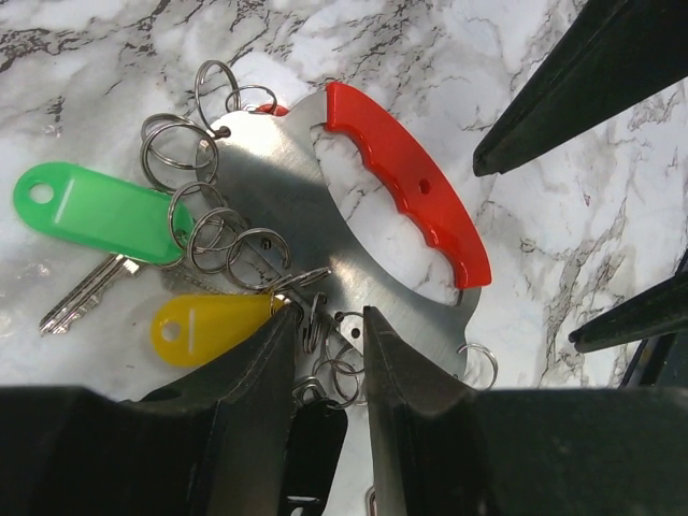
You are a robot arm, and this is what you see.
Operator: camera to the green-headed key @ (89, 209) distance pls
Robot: The camera sees the green-headed key @ (89, 209) at a depth of 12 centimetres.
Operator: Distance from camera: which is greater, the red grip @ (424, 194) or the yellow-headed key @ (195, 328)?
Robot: Between the yellow-headed key @ (195, 328) and the red grip @ (424, 194), the one that lies farther from the camera is the red grip.
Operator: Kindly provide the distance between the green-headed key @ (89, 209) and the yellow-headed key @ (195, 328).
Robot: The estimated distance from the yellow-headed key @ (195, 328) to the green-headed key @ (89, 209) is 5 centimetres.
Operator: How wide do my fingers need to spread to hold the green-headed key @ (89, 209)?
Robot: For the green-headed key @ (89, 209), the width is 2 centimetres.
